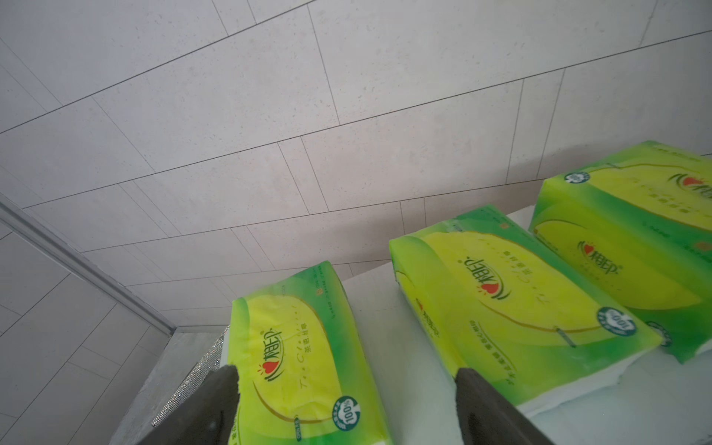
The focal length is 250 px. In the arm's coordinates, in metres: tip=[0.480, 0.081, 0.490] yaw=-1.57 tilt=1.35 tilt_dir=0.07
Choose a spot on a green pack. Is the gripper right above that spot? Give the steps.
Green pack: at (310, 399)
Where the gripper would land: (380, 429)
Offset right in the image ≈ -0.040 m
Offset up in the image ≈ 0.016 m
Image right, in the arm's axes = (cos(yaw), sin(yaw)) = (cos(-1.57), sin(-1.57)) = (0.001, -1.000)
Image up, in the arm's axes = (-sin(yaw), cos(yaw)) = (1.000, 0.001)
Move = offset right × image right + offset up × image up = -0.040 × (0.001, -1.000) + 0.016 × (1.000, 0.001) = (0.016, 0.040) m
New position = tip + move = (0.480, 0.081) + (0.016, 0.040) = (0.496, 0.121) m
Distance to move = √(0.016² + 0.040²) = 0.043 m
Lined up (within 0.02 m)? 0.043 ≥ 0.02, so no
